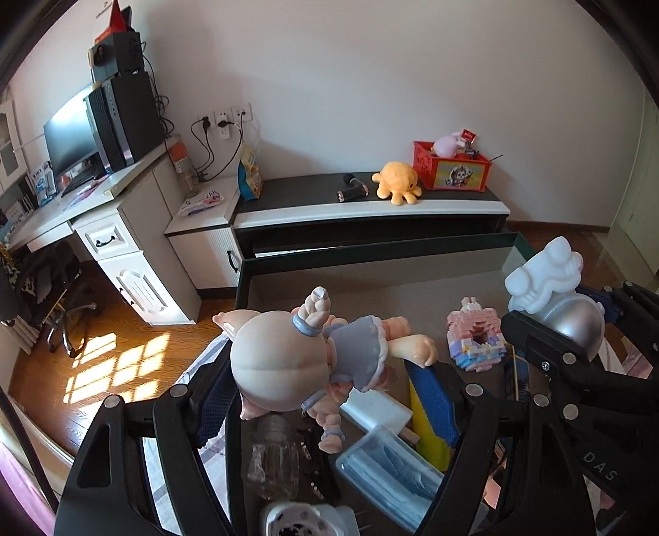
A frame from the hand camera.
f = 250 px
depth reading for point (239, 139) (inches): 38.5
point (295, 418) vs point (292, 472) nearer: point (292, 472)
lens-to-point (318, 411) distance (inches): 3.0
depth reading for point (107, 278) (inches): 51.7
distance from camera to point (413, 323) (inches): 8.3
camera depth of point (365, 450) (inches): 3.9
